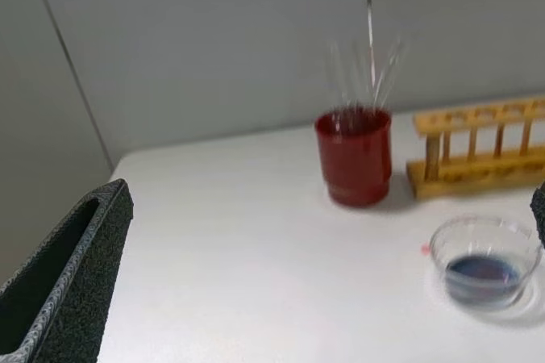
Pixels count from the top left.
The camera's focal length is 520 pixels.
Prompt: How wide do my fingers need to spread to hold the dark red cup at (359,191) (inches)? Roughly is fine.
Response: 3 inches

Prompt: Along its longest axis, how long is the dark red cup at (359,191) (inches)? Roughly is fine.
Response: 4 inches

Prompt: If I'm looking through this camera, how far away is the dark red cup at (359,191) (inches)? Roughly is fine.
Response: 22 inches

